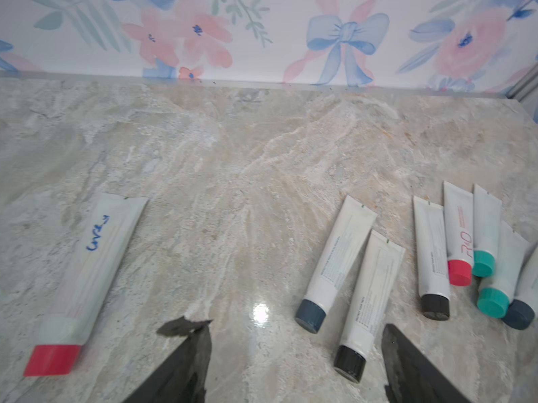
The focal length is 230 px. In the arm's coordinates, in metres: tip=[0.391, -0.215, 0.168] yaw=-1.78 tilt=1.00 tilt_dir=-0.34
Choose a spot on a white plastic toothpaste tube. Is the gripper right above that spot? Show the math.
White plastic toothpaste tube: pixel (70, 318)
Going straight down, the gripper lands at: (271, 336)
Offset right in the image ≈ -0.170 m
Offset up in the image ≈ 0.013 m
Image right, in the arm's axes = (cos(yaw), sin(yaw)) = (cos(-1.78), sin(-1.78)) = (-0.208, -0.978)
Image up, in the arm's axes = (-sin(yaw), cos(yaw)) = (0.978, -0.208)
Move = offset right * image right + offset up * image up = -0.170 * (-0.208, -0.978) + 0.013 * (0.978, -0.208) = (0.048, 0.164) m
Target = tip + move = (0.391, -0.215) + (0.048, 0.164) = (0.439, -0.051) m
Distance to move = sqrt(0.048^2 + 0.164^2) = 0.171 m
Lined up (within 0.02 m)? 0.171 >= 0.02, so no
